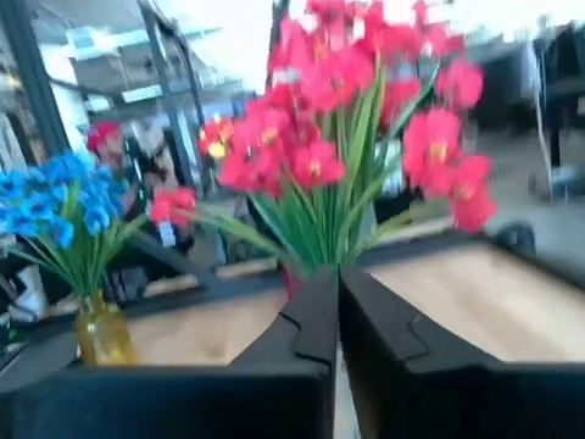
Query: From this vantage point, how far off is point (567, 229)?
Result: 292 centimetres
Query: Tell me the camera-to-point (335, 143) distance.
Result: 25 centimetres
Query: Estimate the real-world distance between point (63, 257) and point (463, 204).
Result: 49 centimetres
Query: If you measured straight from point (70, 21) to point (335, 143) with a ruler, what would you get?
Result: 373 centimetres
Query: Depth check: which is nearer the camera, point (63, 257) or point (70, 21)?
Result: Point (63, 257)
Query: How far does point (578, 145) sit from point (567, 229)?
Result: 102 centimetres
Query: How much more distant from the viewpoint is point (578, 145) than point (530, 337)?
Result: 301 centimetres
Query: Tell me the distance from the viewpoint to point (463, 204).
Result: 18 centimetres
